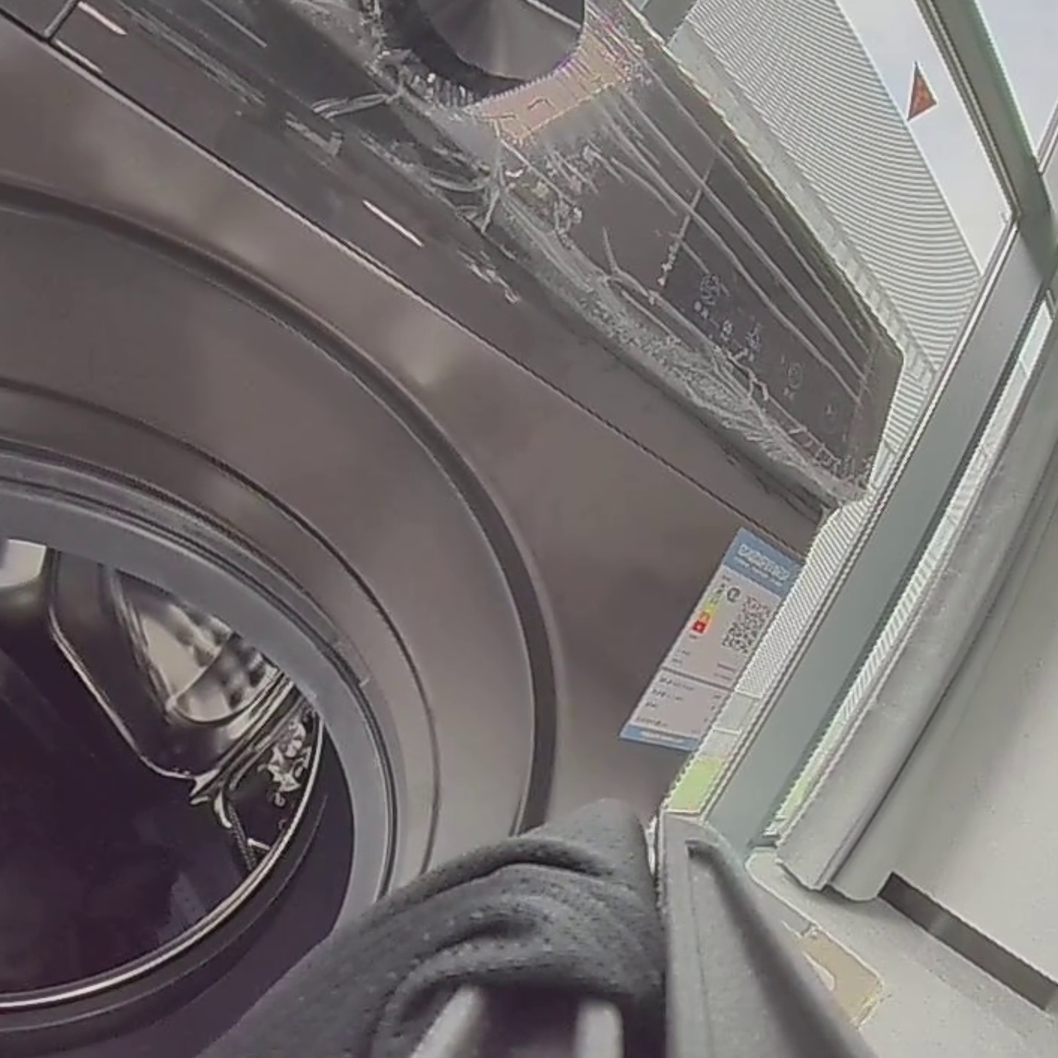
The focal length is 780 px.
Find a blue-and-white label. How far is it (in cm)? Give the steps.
Location: (750, 589)
Edge pixels: (657, 745), (774, 546)
Size in pixels = sqrt((774 - 657)^2 + (745 - 546)^2) = 231 px
Real size ≈ 11.3 cm
Distance from the camera = focal length * real size / size in pixels = 780 * 11.3 / 231 = 38.2 cm
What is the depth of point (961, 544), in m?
2.020
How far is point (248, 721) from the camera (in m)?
0.557
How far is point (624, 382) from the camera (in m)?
0.278
